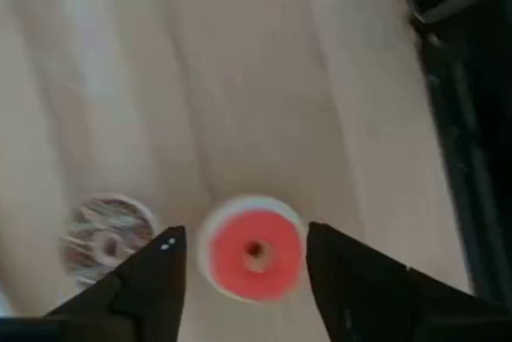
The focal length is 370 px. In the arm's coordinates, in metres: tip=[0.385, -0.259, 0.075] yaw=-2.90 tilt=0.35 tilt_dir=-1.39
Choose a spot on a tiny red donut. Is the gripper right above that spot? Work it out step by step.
Tiny red donut: pixel (252, 261)
Where the gripper would land: (229, 209)
Error right in the picture: about 0.010 m
Error up in the picture: about -0.024 m
Picture right, in the arm's axes = (cos(yaw), sin(yaw)) = (cos(-2.90), sin(-2.90)) = (-0.971, -0.239)
Picture up, in the arm's axes = (-sin(yaw), cos(yaw)) = (0.239, -0.971)
Move = error right * picture right + error up * picture up = 0.010 * (-0.971, -0.239) + (-0.024) * (0.239, -0.971) = (-0.015, 0.021) m
Target = tip + move = (0.385, -0.259) + (-0.015, 0.021) = (0.370, -0.238) m
Distance to move = sqrt((-0.015)^2 + 0.021^2) = 0.026 m
Lined up (within 0.02 m)? 0.026 >= 0.02, so no
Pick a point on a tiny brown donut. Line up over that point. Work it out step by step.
Tiny brown donut: pixel (105, 234)
Where the gripper would land: (229, 209)
Error right in the picture: about -0.057 m
Error up in the picture: about -0.012 m
Picture right, in the arm's axes = (cos(yaw), sin(yaw)) = (cos(-2.90), sin(-2.90)) = (-0.971, -0.239)
Picture up, in the arm's axes = (-sin(yaw), cos(yaw)) = (0.239, -0.971)
Move = error right * picture right + error up * picture up = -0.057 * (-0.971, -0.239) + (-0.012) * (0.239, -0.971) = (0.052, 0.025) m
Target = tip + move = (0.385, -0.259) + (0.052, 0.025) = (0.437, -0.234) m
Distance to move = sqrt(0.052^2 + 0.025^2) = 0.058 m
Lined up to begin with (within 0.02 m)? 0.058 >= 0.02, so no
